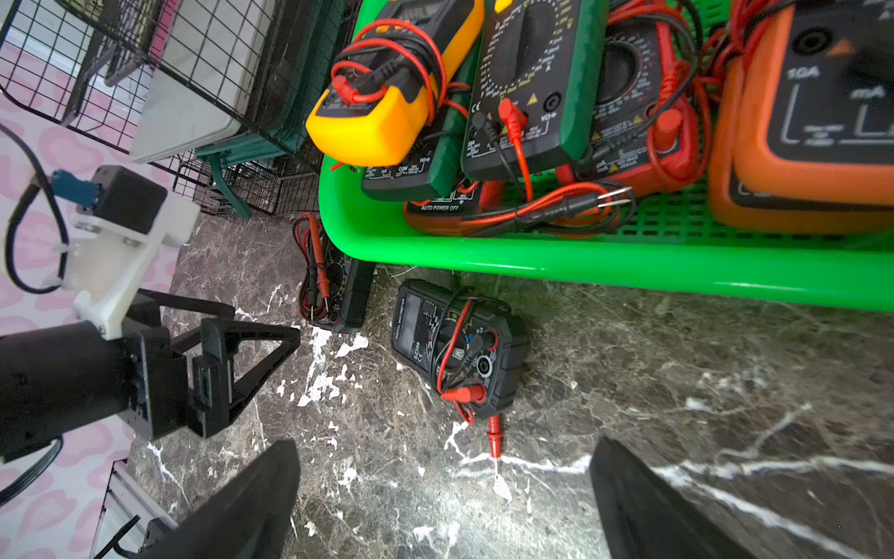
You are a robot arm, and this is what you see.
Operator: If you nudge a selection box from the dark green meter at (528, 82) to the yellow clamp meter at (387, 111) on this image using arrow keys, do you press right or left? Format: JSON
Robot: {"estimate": "left"}
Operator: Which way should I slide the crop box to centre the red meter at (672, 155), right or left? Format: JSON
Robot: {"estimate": "right"}
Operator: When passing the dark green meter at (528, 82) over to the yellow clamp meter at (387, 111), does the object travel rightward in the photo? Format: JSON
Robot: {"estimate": "no"}
